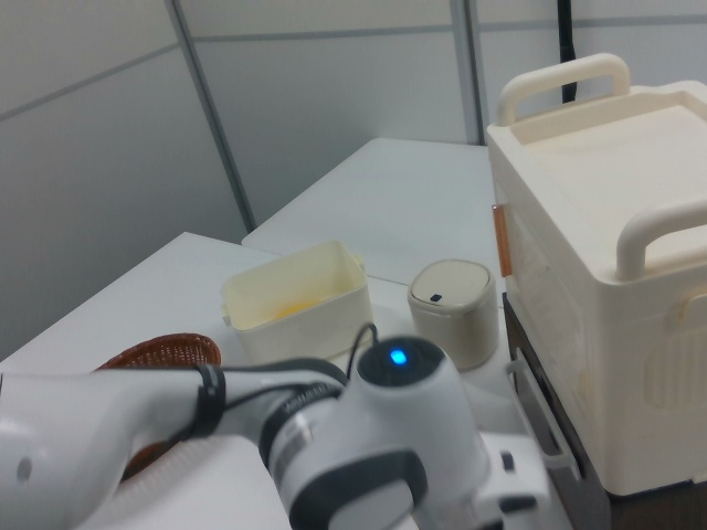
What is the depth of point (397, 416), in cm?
51.3
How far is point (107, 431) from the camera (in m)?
0.44
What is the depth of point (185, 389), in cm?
55.4
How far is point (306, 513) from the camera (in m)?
0.51
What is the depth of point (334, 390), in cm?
59.6
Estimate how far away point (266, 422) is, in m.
0.58
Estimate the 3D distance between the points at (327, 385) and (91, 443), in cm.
22.3
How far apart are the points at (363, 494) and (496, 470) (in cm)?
14.5
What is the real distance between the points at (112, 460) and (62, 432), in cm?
4.2
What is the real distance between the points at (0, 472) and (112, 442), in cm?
6.9
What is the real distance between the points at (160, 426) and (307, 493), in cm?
13.6
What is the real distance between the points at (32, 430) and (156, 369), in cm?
15.2
